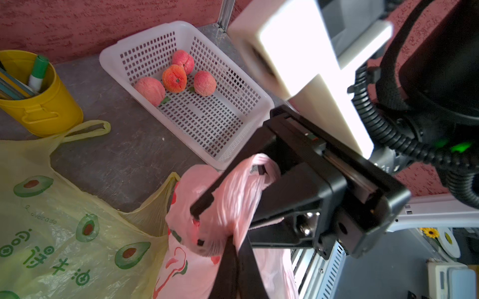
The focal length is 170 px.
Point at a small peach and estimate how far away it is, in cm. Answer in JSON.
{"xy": [173, 77], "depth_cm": 43.3}
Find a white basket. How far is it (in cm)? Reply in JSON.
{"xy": [213, 122], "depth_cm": 49.3}
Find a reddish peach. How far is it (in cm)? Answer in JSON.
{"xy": [183, 59], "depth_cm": 46.9}
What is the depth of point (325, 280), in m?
0.436
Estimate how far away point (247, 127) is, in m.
0.491
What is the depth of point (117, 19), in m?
0.437
